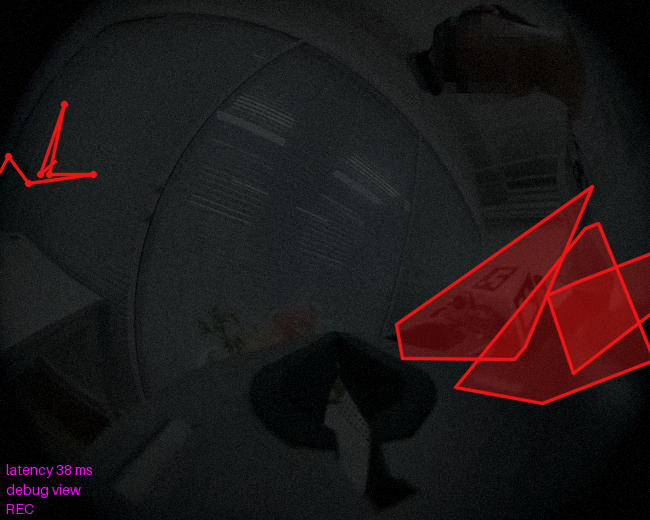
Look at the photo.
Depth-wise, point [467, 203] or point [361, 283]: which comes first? point [361, 283]
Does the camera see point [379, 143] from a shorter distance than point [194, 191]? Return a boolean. false
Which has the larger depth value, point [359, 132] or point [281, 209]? point [359, 132]
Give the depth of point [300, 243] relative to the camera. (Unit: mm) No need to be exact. 593 millimetres
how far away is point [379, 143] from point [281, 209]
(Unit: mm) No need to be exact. 755 millimetres
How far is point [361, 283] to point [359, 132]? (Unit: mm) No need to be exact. 843 millimetres
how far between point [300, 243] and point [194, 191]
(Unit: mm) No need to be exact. 423 millimetres
